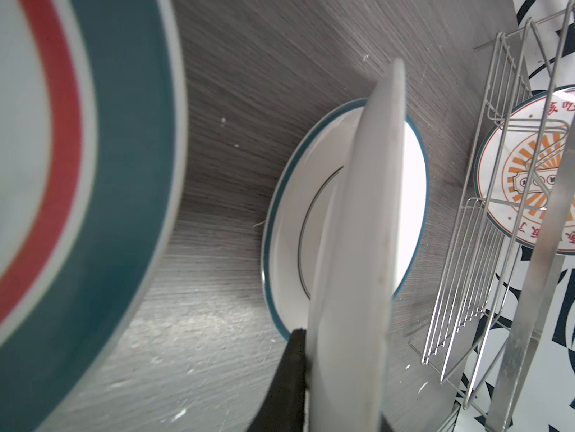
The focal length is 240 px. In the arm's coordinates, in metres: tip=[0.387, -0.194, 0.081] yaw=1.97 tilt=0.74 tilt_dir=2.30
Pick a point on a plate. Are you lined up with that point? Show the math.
Plate: at (74, 104)
Where the gripper would land if lowered straight down: (240, 275)
Offset right in the picture: about -0.055 m
Offset up in the picture: about 0.081 m
Picture right, in the arm's axes = (cos(yaw), sin(yaw)) = (cos(1.97), sin(1.97)) = (-0.389, 0.921)
Picture up, in the arm's axes = (-sin(yaw), cos(yaw)) = (-0.921, -0.389)
Move = offset right * picture right + offset up * picture up = -0.055 * (-0.389, 0.921) + 0.081 * (-0.921, -0.389) = (-0.053, -0.082) m
Goal = tip + move = (0.387, -0.194) + (-0.053, -0.082) = (0.334, -0.276) m
Length of the move = sqrt((-0.053)^2 + (-0.082)^2) = 0.098 m
Lined up (within 0.02 m)? 0.098 >= 0.02, so no
